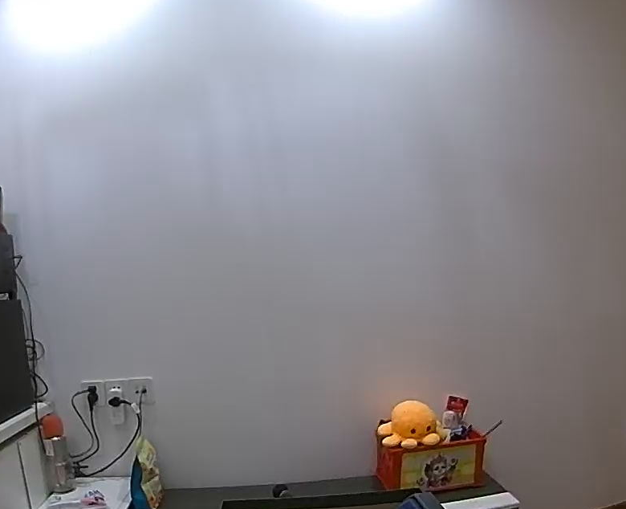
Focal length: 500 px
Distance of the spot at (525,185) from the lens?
Approximately 173.7 centimeters.

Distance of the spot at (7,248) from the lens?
Approximately 135.9 centimeters.

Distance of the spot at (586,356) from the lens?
Approximately 171.5 centimeters.

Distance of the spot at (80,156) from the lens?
Approximately 154.4 centimeters.

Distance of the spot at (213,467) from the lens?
Approximately 149.6 centimeters.

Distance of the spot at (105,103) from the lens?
Approximately 157.4 centimeters.

